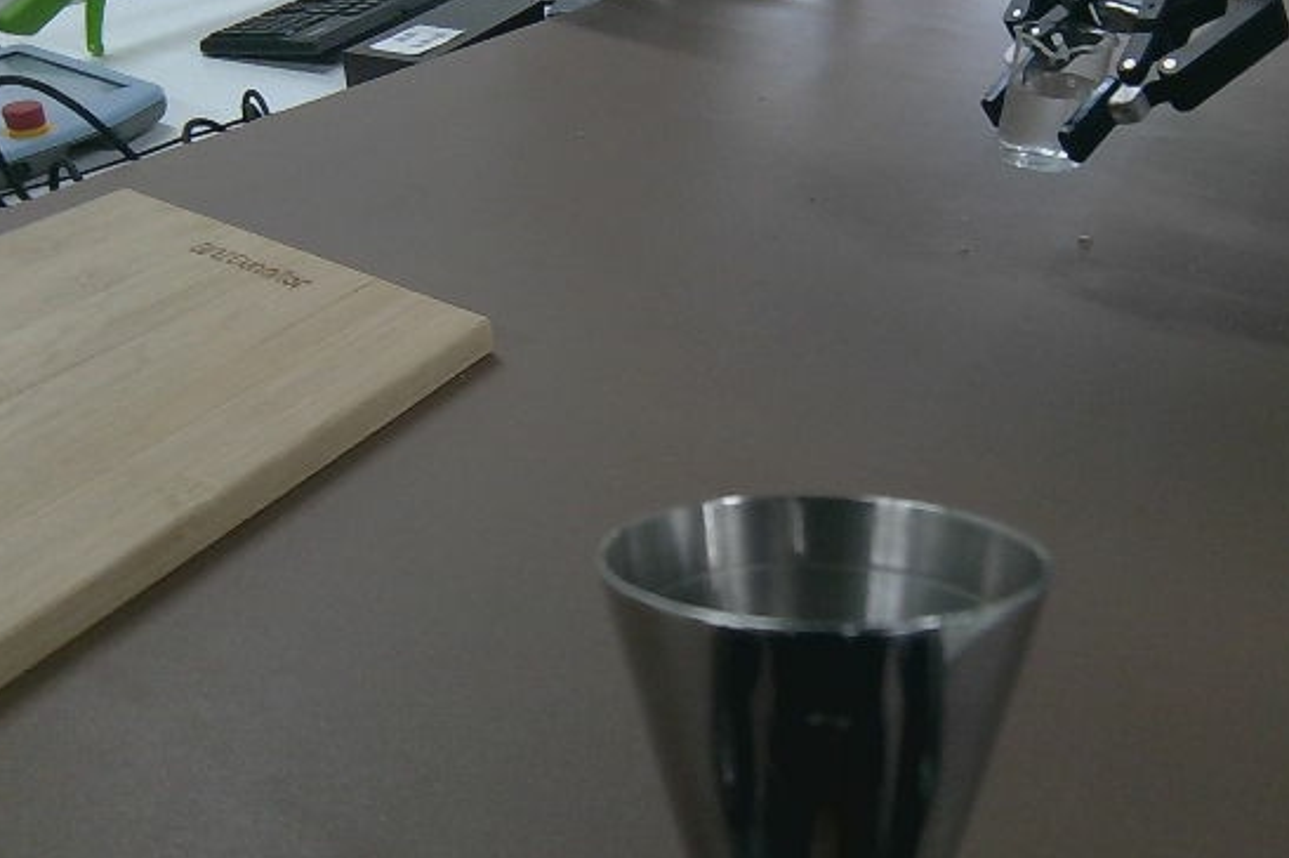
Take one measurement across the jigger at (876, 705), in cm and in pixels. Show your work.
Actual span ~ 4.3 cm
Edges: (642, 705), (1005, 705)
Apparent span = 1005 - 642 = 363 px
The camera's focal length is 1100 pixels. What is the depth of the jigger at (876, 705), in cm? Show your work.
Depth = focal length * actual span / apparent span = 1100 * 4.3 / 363 = 13.0 cm
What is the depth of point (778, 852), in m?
0.126
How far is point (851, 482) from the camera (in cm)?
40.5
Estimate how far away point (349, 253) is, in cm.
54.3
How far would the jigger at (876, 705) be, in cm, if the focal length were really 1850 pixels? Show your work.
Depth = focal length * actual span / apparent span = 1850 * 4.3 / 363 = 21.9 cm
